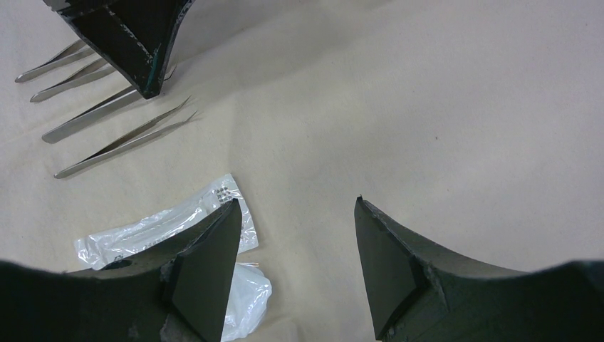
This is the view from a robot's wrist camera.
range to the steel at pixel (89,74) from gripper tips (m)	0.219
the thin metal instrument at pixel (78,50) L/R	left
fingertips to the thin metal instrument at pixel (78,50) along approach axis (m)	0.157
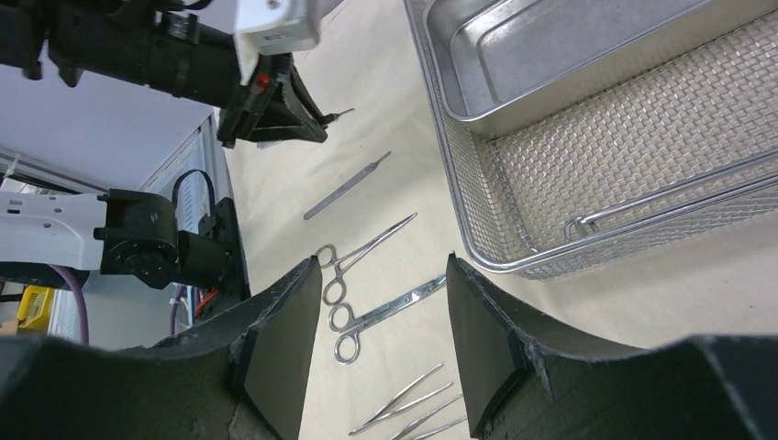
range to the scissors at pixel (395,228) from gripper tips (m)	0.222
